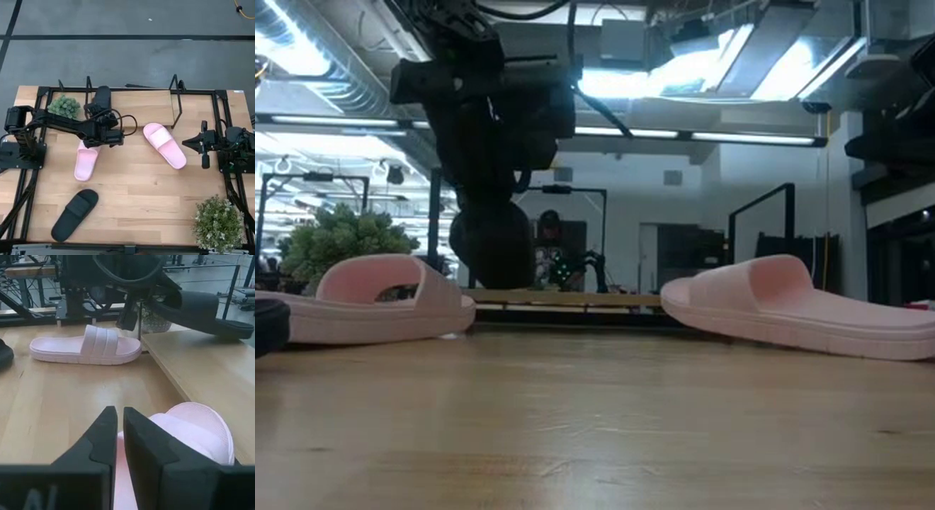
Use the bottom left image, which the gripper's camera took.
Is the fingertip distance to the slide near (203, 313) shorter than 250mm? no
